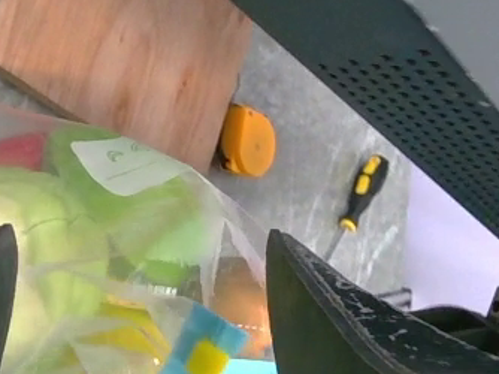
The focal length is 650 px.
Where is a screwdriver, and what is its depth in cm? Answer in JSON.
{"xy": [372, 172], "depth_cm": 74.6}
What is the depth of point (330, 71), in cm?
17.6
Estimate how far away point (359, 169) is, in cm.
75.5
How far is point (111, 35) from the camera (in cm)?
43.3
